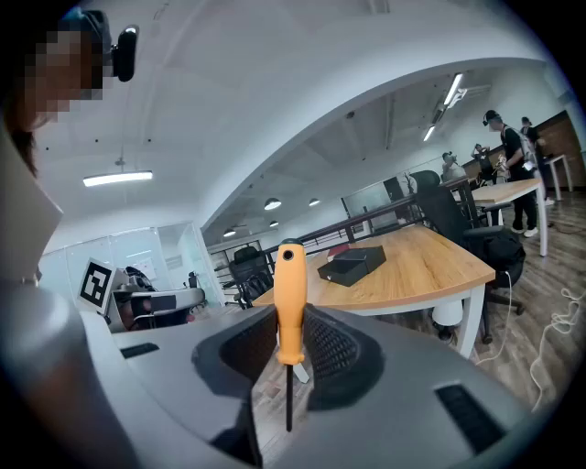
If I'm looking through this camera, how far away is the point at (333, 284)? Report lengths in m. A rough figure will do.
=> 0.60 m
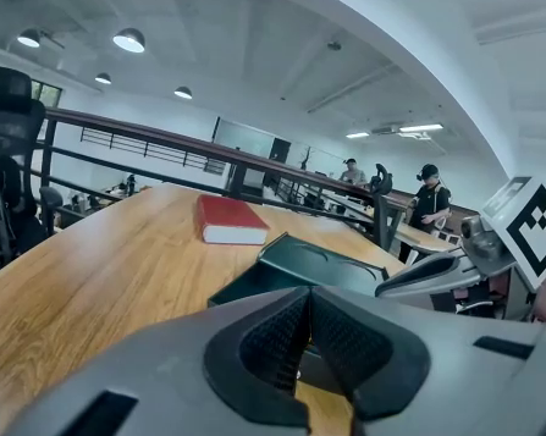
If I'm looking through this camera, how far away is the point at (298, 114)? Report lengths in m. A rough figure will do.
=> 5.33 m
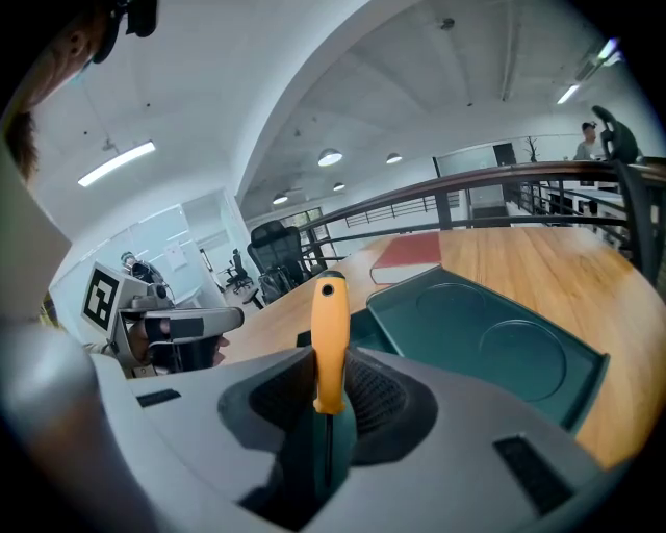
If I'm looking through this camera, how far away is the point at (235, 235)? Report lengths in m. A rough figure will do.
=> 3.32 m
